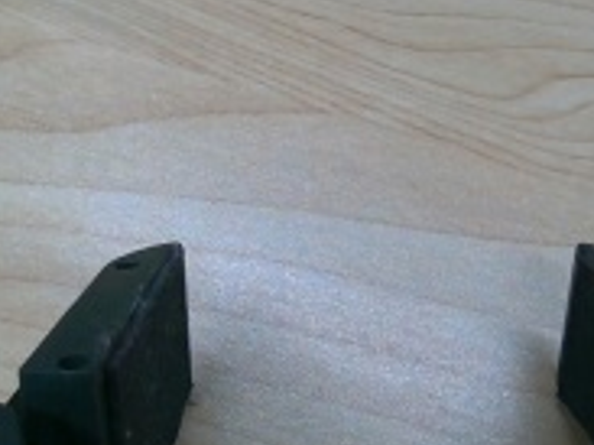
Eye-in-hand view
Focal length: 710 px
Operator: Distance of the point at (254, 352) from the lens in centimeters?
Robot: 11.1 cm
Operator: Distance of the point at (160, 313) from the lens in centimeters?
Robot: 8.3 cm
Operator: Distance of the point at (524, 216) from the lens in centimeters?
Robot: 12.3 cm
Operator: Distance of the point at (446, 76) from the lens in centimeters?
Robot: 14.0 cm
Operator: Distance of the point at (556, 371) from the lens in centimeters?
Robot: 10.7 cm
Operator: Distance of the point at (559, 401) from the lens in centimeters?
Robot: 10.5 cm
